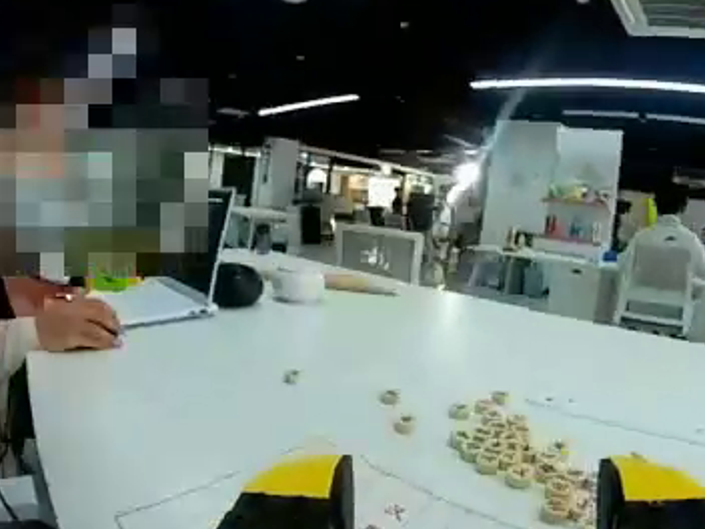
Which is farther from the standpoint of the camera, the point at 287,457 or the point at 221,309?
the point at 221,309

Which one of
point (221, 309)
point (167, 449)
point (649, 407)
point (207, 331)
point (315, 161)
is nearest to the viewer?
point (167, 449)

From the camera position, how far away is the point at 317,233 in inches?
209.67

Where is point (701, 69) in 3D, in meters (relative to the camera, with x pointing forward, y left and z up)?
(2.361, -2.812, 1.740)

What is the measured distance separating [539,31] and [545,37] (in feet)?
0.403

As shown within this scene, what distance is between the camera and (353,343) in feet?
2.555

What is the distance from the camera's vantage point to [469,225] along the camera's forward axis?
5.202 m

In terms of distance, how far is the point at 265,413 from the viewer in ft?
1.608

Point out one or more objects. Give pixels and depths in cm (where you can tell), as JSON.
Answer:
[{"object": "person", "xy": [5, 335]}, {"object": "laptop", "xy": [165, 299], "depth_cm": 90.3}]

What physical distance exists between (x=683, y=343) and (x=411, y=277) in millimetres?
1364

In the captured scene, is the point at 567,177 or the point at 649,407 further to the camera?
the point at 567,177

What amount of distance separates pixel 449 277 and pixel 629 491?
4.728m

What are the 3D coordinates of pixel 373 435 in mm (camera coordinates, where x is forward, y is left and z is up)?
(456, -16, -195)

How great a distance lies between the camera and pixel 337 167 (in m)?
5.510

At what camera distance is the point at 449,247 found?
4.838 metres

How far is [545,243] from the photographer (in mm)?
3893

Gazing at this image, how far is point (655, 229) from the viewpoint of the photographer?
83.67 inches

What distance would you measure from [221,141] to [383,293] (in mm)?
5375
